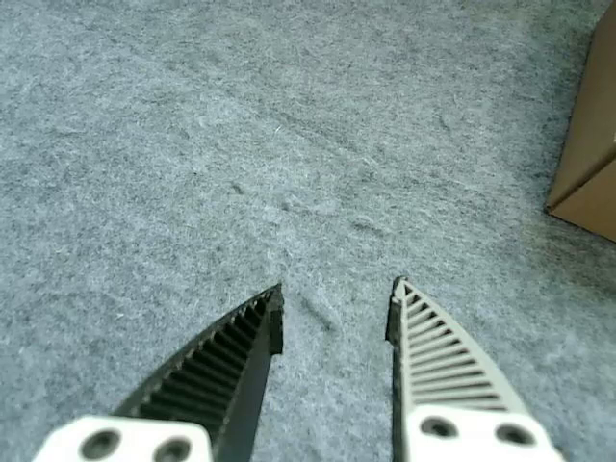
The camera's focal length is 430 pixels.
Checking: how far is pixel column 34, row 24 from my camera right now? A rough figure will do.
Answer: 25 cm
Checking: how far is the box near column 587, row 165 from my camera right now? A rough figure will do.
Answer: 17 cm
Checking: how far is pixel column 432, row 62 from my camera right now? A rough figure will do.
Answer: 24 cm
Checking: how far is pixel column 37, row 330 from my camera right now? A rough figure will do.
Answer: 17 cm
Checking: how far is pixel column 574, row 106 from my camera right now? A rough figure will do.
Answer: 23 cm
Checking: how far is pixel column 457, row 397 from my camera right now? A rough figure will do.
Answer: 8 cm
